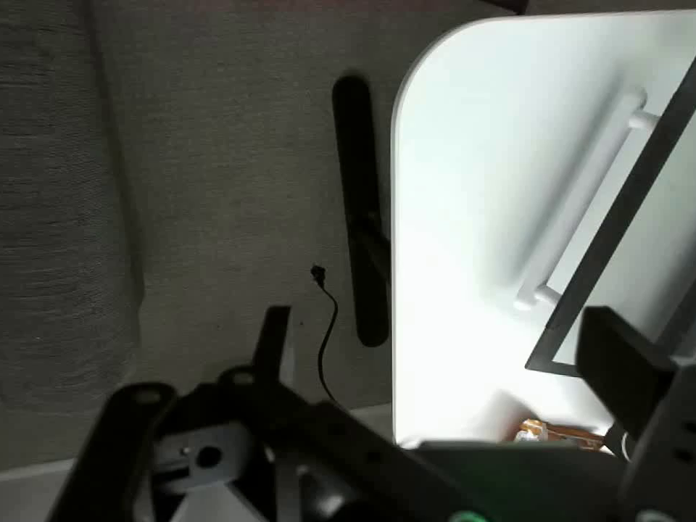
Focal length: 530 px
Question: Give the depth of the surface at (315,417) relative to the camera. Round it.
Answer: Approximately 9 centimeters.

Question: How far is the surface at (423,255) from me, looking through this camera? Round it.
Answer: Approximately 46 centimeters.

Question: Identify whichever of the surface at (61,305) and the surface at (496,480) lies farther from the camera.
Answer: The surface at (61,305).

